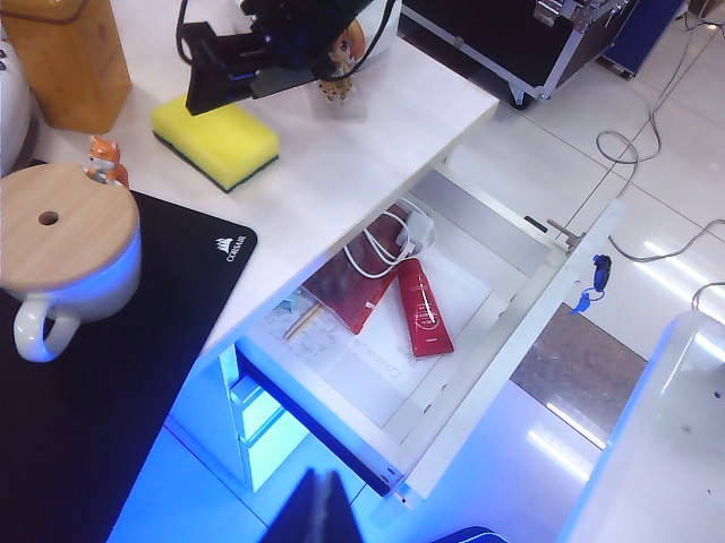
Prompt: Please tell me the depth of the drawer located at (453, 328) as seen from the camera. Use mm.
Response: Roughly 604 mm.

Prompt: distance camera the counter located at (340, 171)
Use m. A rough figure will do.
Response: The counter located at (340, 171) sits about 0.52 m away.

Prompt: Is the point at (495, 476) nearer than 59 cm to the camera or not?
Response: no

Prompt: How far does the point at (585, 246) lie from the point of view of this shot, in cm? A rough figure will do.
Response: The depth is 54 cm.

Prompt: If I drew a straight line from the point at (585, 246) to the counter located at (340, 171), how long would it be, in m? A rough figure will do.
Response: That's roughly 0.27 m.

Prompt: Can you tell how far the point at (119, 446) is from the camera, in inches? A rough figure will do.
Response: Roughly 14 in.

